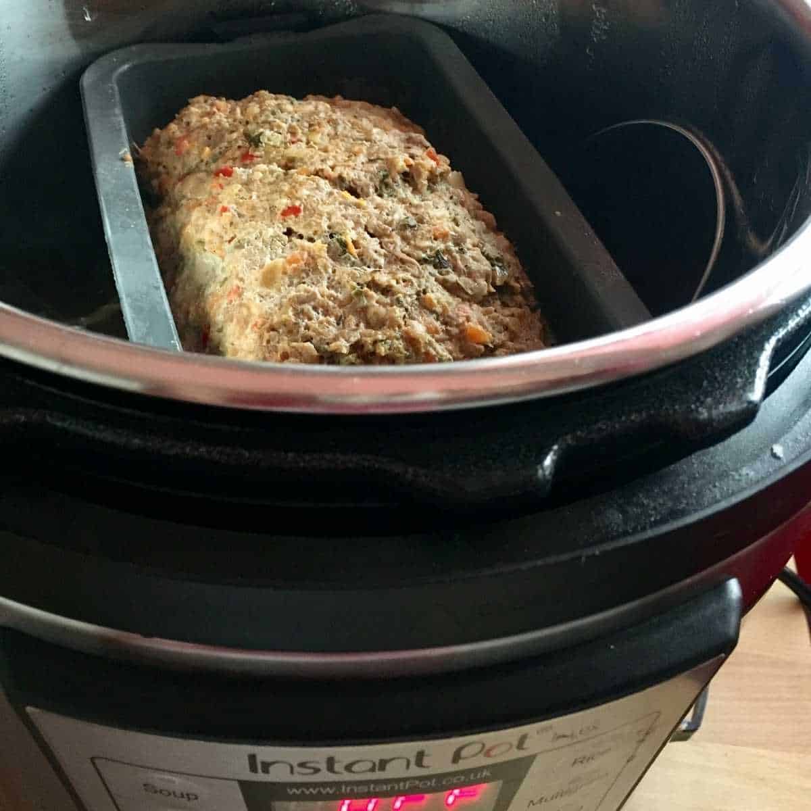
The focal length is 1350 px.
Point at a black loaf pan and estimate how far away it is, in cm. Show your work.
Pixel: (353, 76)
Edges: (85, 96), (649, 315)
Size in pixels = √((649 − 85)² + (315 − 96)²) = 605 px
Actual size ≈ 15.0 cm
Distance from the camera = focal length × actual size / size in pixels = 1350 × 15.0 / 605 = 33.5 cm
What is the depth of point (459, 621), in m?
0.223
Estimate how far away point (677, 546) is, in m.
0.227
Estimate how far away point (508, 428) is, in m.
0.219
